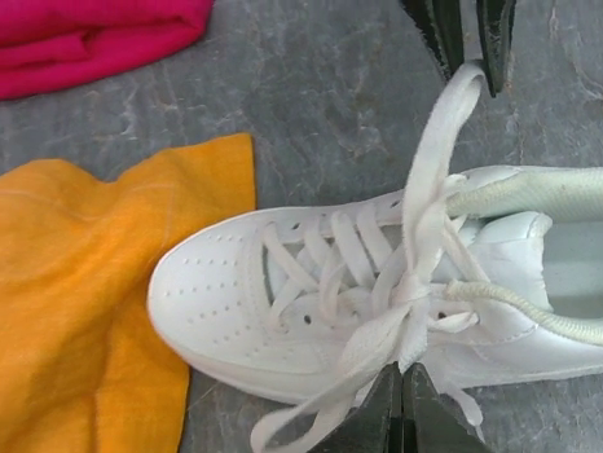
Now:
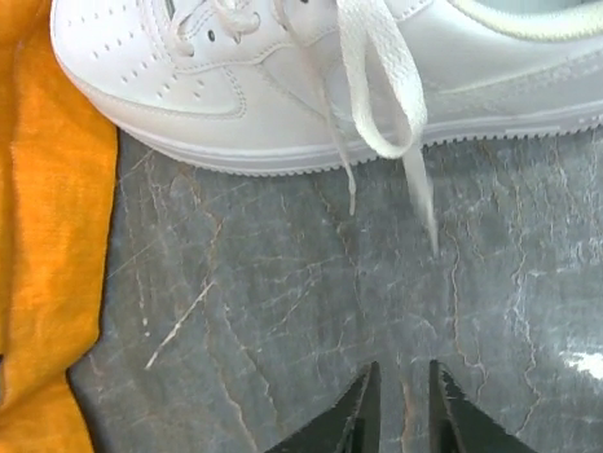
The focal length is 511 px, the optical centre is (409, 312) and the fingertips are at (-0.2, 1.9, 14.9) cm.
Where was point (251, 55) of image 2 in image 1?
[344, 337]
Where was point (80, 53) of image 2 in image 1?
[176, 319]
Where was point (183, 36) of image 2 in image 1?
[280, 318]
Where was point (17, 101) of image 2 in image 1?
[107, 354]
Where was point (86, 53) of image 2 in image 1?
[181, 319]
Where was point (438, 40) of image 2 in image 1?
[532, 352]
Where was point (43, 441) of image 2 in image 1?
out of view
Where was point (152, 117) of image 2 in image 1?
[238, 371]
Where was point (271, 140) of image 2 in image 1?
[348, 391]
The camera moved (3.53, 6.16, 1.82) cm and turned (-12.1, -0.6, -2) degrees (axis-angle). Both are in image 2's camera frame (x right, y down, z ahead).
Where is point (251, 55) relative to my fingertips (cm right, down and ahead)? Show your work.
Same point in image 1: (344, 337)
Lens distortion: small
With the camera's turn undone = (344, 337) rotated by (12.1, 0.6, 2) degrees = (350, 226)
Shift in y = 226 - 55 = 171 px
Pixels from centre = 226 - 312 = -86 px
Depth = (focal length * move down - pixels from centre * move ahead) / shift = (511 * 6.16 - (-86) * 1.82) / 171 = (3147.76 - (-156.52)) / 171 = 3304.28 / 171 = 19.3 cm
Right of the camera ≈ -6.1 cm
Down from the camera ≈ -9.8 cm
From the fingertips = (right, down, depth) - fingertips = (-6.1, -9.8, 19.3) - (-0.2, 1.9, 14.9) = (-5.9, -11.7, 4.4) cm
Is that point where the fingertips would close? no
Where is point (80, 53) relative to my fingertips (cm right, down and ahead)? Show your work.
Same point in image 1: (176, 319)
Lens distortion: small
With the camera's turn undone = (176, 319) rotated by (12.1, 0.6, 2) degrees = (179, 202)
Shift in y = 202 - 53 = 149 px
Pixels from centre = 202 - 312 = -110 px
Depth = (focal length * move down - pixels from centre * move ahead) / shift = (511 * 6.16 - (-110) * 1.82) / 149 = (3147.76 - (-200.2)) / 149 = 3347.96 / 149 = 22.5 cm
Right of the camera ≈ -14.7 cm
Down from the camera ≈ -11.6 cm
From the fingertips = (right, down, depth) - fingertips = (-14.7, -11.6, 22.5) - (-0.2, 1.9, 14.9) = (-14.5, -13.5, 7.6) cm
Is that point where the fingertips would close? no
